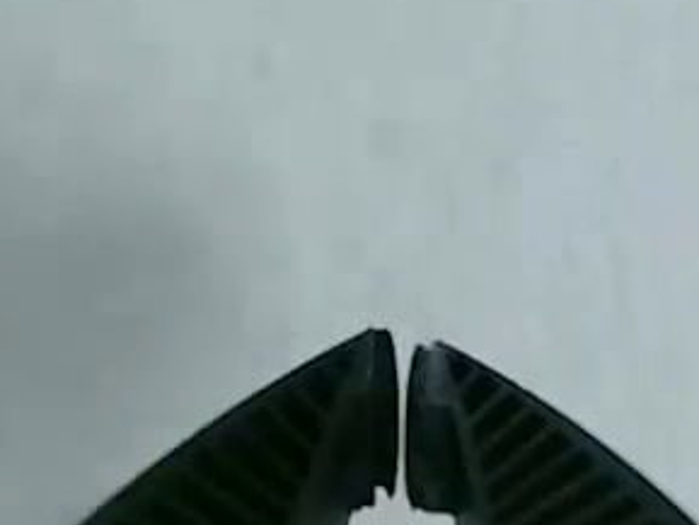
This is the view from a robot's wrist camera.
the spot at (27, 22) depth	20 centimeters.
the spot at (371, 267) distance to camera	19 centimeters.
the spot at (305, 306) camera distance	19 centimeters.
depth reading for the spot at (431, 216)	19 centimeters.
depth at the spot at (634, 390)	19 centimeters.
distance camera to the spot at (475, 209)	19 centimeters.
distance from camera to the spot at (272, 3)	20 centimeters.
